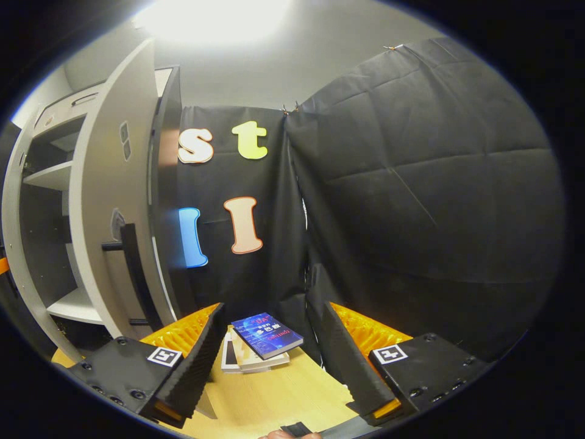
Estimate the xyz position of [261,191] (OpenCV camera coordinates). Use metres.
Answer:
(-0.165, -0.171, 1.036)

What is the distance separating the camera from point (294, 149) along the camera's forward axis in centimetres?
106.4

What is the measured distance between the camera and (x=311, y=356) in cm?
93.2

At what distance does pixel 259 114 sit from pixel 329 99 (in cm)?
50.0

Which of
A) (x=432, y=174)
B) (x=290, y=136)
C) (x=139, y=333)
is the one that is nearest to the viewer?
(x=139, y=333)

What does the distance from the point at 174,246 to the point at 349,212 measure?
2.057 ft

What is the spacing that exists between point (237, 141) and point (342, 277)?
0.96 metres

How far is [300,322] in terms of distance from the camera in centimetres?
99.1

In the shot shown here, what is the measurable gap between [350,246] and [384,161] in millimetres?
412

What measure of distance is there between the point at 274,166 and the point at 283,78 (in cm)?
81.5

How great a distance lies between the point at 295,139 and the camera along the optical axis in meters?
1.04

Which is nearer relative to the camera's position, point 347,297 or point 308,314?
point 347,297

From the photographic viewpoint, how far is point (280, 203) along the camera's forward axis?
108.1 centimetres

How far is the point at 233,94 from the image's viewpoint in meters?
0.97

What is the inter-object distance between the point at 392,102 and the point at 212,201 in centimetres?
90.5

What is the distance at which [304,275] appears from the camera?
1058mm

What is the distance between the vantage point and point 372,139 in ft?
1.96

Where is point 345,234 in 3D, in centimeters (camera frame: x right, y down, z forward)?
(22.6, 7.0, 80.2)

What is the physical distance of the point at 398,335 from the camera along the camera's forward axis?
8.0 centimetres

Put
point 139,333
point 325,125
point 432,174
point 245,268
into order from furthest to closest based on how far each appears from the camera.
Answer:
1. point 245,268
2. point 325,125
3. point 432,174
4. point 139,333

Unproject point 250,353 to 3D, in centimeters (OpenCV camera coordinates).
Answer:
(-12.9, 52.0, 50.6)

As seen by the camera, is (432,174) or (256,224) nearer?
(432,174)

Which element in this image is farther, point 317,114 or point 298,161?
point 298,161
